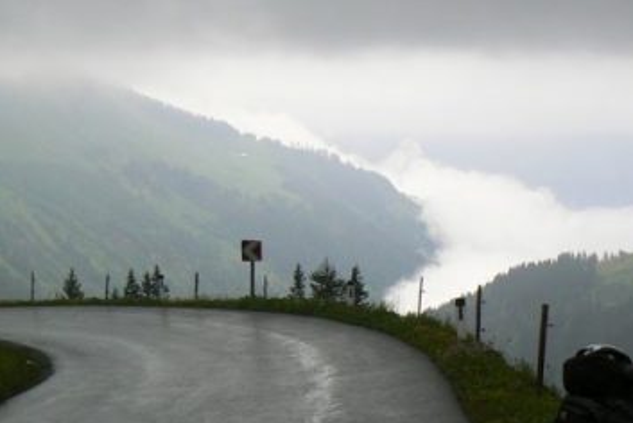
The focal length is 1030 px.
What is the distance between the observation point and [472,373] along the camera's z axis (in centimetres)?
1821

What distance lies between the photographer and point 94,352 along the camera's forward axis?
23.7 meters

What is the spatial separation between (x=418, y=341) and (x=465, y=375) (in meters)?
6.53

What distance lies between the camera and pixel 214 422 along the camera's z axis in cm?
1350

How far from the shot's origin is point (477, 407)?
14.6m

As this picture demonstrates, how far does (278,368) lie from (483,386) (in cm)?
466

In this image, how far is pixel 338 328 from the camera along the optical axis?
2949 cm

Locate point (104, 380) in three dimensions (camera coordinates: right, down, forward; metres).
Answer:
(-3.76, 3.02, 18.18)

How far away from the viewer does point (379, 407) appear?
14.8 m

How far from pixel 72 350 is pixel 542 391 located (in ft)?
40.3

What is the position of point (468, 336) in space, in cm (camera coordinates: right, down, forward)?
(371, 305, 2499)

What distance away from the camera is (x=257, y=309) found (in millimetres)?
38102

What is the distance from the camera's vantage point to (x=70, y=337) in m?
27.8

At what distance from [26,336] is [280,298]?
40.8ft

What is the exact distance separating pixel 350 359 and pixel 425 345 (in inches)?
117

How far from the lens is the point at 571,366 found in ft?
19.5

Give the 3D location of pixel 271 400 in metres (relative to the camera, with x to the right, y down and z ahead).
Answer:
(-0.68, 2.88, 15.51)
